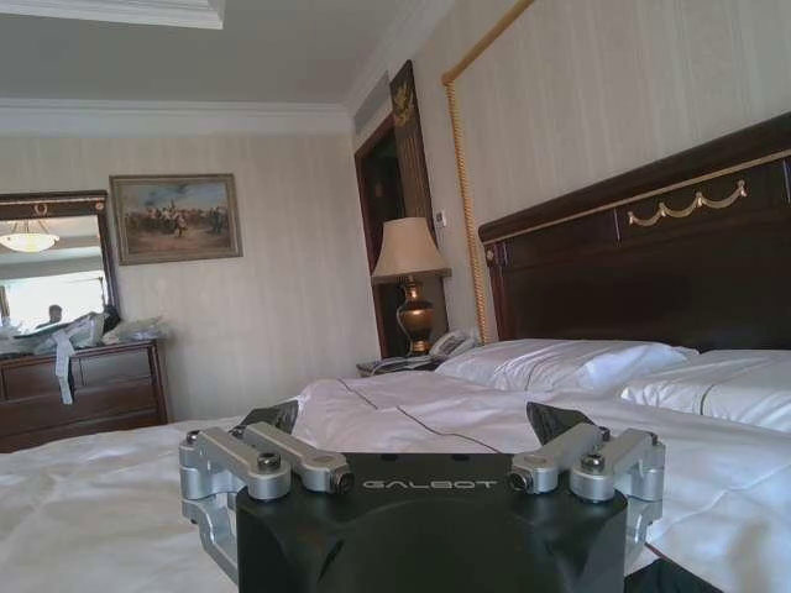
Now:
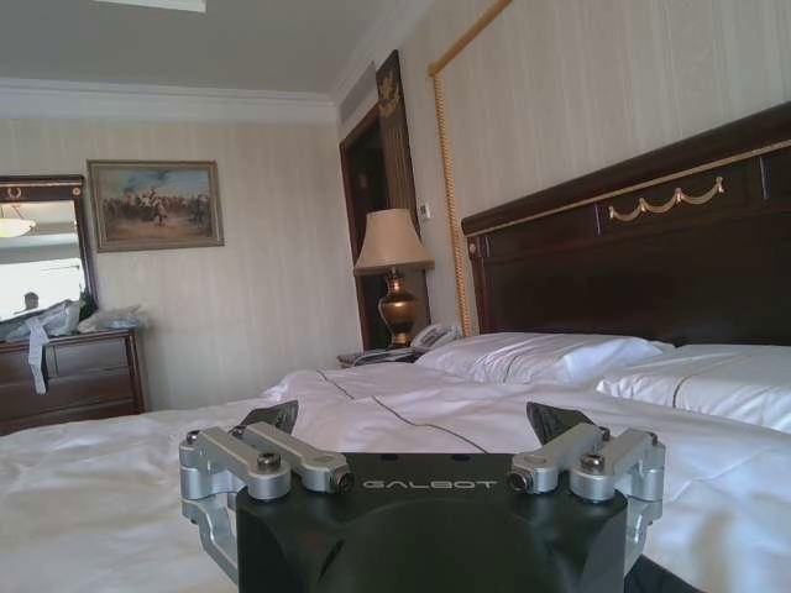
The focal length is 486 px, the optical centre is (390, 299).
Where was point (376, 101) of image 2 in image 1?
[390, 111]
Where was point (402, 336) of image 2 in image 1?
[420, 344]
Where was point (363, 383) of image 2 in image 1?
[386, 392]
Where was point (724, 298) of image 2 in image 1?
[749, 302]
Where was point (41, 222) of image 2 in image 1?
[66, 237]
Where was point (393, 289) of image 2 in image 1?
[411, 297]
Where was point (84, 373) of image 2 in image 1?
[109, 384]
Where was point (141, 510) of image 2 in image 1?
[174, 520]
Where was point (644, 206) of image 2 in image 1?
[664, 211]
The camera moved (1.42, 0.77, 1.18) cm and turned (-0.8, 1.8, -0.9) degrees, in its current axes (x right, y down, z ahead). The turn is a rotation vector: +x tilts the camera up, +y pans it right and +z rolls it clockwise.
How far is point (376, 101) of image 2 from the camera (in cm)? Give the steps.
Match in image 1: (390, 111)
Lens distortion: small
Without the rotation = (390, 111) rotated by (0.8, -1.8, 0.9) degrees = (378, 103)
Disparity in x = 378 − 376 = 2 px, too small to triangulate
Estimated depth ≈ 311.1 cm
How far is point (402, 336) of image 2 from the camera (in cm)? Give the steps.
Match in image 1: (420, 344)
Lens distortion: small
Without the rotation = (420, 344) rotated by (0.8, -1.8, 0.9) degrees = (404, 337)
Disparity in x = 404 − 402 = 2 px, too small to triangulate
Estimated depth ≈ 256.9 cm
